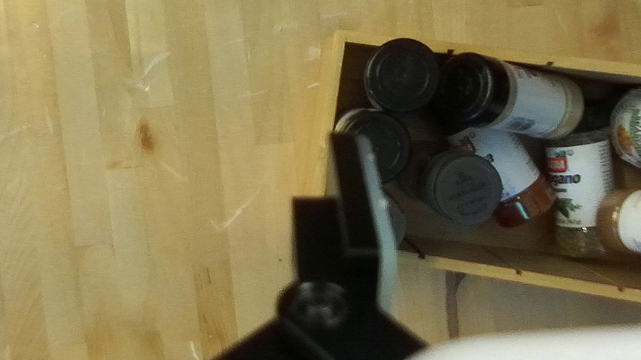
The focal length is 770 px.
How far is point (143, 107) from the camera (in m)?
0.571
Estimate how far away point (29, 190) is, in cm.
57.2
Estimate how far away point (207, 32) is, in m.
0.570
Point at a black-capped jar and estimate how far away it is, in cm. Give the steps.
Position in the image: (505, 97)
Opposite edges: (502, 130), (517, 64)
Size in the image = sqrt((517 - 502)^2 + (130 - 64)^2) = 68 px
Physical size ≈ 4.2 cm
Distance from the camera = focal length * physical size / size in the image = 770 * 4.2 / 68 = 47.6 cm
